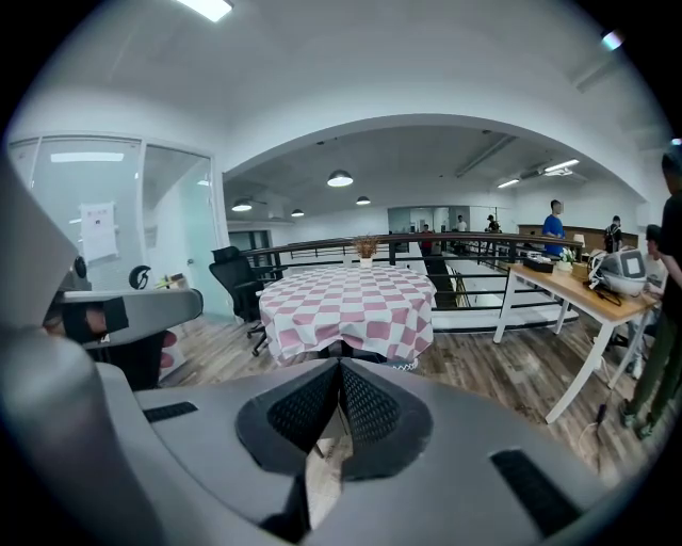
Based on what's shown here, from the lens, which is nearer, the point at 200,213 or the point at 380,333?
the point at 380,333

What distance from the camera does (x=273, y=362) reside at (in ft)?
4.303

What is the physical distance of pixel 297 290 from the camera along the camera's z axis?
33.82 inches

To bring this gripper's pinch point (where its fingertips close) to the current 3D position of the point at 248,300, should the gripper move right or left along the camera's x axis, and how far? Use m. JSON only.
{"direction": "left", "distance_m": 0.840}

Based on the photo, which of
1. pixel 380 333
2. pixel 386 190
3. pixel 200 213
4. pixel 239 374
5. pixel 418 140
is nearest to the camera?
pixel 380 333

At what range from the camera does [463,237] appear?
1313 mm

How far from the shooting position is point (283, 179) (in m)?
4.422

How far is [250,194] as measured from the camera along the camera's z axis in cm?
407.6

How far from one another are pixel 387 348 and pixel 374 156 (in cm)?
481.7

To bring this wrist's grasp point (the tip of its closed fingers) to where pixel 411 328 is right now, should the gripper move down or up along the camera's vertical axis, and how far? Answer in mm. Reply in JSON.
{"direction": "down", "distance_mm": 149}

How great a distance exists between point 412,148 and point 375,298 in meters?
4.628

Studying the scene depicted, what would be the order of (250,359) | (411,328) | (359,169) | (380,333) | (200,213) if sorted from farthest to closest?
(359,169)
(200,213)
(250,359)
(411,328)
(380,333)

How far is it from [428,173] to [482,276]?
499.5 cm

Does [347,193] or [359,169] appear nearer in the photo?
[359,169]

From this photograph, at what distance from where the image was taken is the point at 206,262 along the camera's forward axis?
1.846 metres

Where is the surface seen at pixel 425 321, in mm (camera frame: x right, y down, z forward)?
(364, 194, 641)

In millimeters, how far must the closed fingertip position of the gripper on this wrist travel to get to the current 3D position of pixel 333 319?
440

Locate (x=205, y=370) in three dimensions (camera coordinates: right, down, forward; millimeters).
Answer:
(-1325, 905, 1140)

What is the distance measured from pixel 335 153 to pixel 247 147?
2.705m

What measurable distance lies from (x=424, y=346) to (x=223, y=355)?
73.08 inches

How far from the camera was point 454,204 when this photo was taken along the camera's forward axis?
4.726 metres

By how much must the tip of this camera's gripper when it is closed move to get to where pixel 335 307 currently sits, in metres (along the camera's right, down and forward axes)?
(-0.020, 0.067, 0.514)

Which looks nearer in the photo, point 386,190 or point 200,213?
point 200,213

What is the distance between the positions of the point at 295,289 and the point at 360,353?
31.96 inches

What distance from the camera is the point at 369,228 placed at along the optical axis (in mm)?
5602

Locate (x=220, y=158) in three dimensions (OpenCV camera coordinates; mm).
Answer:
(-1604, -1562, 1519)

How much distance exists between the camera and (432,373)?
3.318 feet
